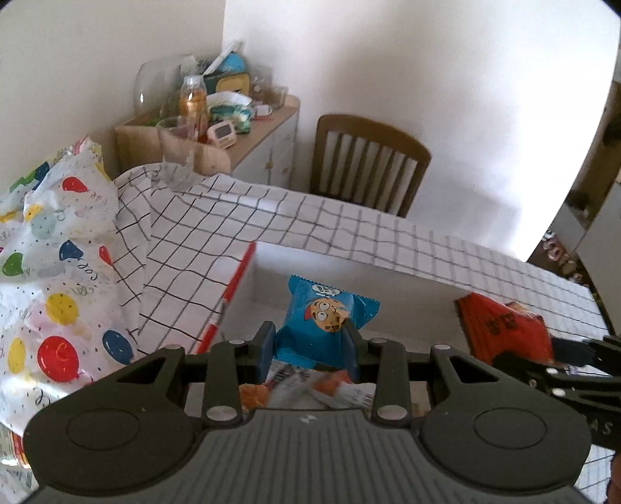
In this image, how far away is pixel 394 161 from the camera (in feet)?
3.292

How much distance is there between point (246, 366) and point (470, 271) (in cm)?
49.8

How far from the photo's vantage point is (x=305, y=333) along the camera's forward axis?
14.7 centimetres

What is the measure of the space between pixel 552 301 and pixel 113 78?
111.2 cm

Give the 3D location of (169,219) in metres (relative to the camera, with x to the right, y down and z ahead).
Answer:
(-0.238, -0.066, 0.462)

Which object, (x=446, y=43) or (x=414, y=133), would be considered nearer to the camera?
(x=446, y=43)

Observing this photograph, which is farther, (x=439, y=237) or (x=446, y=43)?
(x=446, y=43)

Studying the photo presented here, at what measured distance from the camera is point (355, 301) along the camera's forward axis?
0.578 feet

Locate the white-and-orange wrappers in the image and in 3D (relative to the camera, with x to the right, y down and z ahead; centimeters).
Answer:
(307, 390), at (0.0, 13.9, 28.3)

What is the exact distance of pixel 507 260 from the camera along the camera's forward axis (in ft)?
1.705

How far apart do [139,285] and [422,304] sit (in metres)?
0.366

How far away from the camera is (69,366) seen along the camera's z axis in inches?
7.15

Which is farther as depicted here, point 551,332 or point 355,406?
point 551,332

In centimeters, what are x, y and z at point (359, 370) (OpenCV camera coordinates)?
(1.9, 4.1, 9.8)

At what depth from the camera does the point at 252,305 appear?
35.8 cm

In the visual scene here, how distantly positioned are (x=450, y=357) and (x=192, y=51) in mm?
1045

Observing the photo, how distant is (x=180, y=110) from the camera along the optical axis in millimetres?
532

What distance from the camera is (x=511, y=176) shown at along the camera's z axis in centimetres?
95.1
